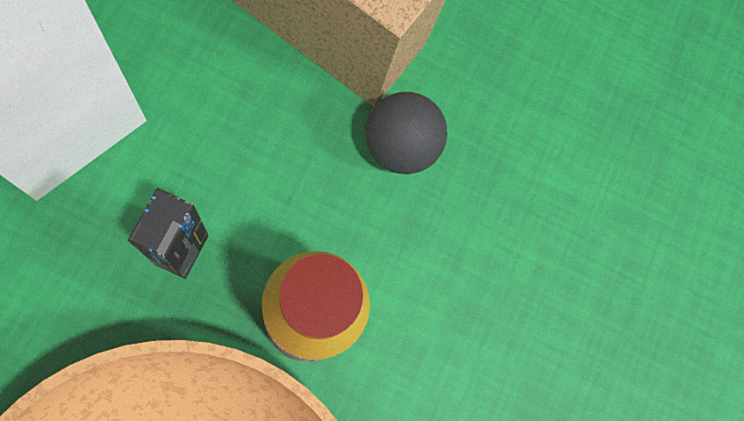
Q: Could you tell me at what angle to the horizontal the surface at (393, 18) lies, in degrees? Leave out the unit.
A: 0
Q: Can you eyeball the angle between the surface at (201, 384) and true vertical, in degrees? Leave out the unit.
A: 44
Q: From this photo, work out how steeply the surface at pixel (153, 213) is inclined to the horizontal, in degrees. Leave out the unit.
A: 0
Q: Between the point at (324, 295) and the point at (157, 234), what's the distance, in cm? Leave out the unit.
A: 8.3
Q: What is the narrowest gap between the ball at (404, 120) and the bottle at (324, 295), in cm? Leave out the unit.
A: 6.3
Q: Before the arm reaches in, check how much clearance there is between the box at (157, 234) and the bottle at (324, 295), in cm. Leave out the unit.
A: 4.2
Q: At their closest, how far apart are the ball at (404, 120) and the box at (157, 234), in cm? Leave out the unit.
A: 9.1
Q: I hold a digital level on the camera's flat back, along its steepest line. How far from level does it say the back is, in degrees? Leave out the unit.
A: 15
